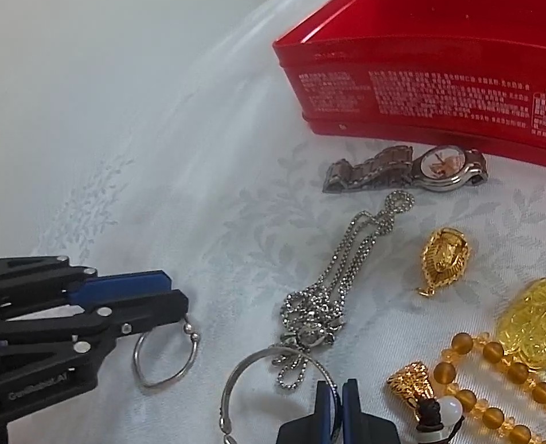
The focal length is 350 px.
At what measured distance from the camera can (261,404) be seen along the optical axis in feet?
0.434

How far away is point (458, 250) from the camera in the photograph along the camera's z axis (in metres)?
0.129

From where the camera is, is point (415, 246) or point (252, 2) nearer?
point (415, 246)

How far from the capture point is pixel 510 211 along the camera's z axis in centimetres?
13.5

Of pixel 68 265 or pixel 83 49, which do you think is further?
pixel 83 49

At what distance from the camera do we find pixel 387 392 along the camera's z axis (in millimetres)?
113

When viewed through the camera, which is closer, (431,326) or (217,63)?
(431,326)

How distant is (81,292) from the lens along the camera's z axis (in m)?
0.162

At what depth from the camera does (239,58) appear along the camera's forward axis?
41.6cm

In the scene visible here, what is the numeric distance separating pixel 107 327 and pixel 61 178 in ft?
1.428

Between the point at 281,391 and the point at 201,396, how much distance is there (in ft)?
0.140

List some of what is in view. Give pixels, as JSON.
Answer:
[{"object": "amber bead necklace", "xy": [542, 392]}]

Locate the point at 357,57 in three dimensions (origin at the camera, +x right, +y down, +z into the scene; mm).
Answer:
(38, -86, 162)

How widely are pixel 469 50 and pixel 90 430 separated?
28.4 cm

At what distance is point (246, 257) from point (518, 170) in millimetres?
150

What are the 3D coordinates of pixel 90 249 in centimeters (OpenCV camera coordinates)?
(-17.0, 1.7, 29.6)

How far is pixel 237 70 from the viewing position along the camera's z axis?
386 millimetres

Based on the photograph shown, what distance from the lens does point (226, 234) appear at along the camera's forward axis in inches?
8.16
